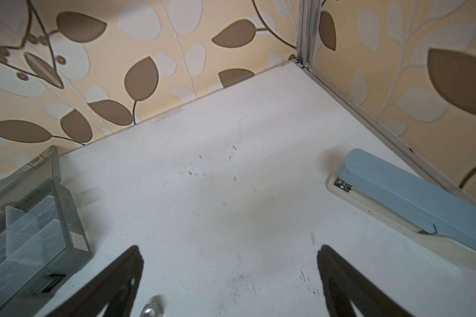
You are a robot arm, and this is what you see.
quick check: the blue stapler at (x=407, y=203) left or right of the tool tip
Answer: Right
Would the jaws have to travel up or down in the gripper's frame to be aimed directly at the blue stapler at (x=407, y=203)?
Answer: Down
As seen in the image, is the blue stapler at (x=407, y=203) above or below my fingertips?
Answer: Above
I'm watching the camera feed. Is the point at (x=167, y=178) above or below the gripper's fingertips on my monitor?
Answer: Above
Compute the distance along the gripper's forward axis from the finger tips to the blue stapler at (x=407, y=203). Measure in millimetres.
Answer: 86 millimetres
